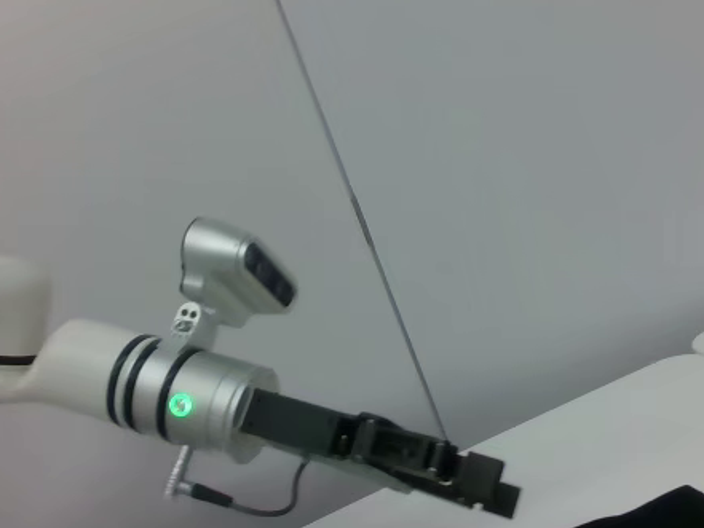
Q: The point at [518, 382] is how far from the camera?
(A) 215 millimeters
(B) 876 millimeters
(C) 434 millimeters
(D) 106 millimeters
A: B
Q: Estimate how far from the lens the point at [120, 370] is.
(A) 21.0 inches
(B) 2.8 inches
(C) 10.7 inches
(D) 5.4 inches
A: A
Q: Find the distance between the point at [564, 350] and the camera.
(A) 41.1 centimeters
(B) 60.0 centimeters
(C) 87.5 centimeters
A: C
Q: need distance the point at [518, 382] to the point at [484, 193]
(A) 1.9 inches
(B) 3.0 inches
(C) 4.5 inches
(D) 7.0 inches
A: D
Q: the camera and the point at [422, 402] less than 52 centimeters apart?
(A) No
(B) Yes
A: A
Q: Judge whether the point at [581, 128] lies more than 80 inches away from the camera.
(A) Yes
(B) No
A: B
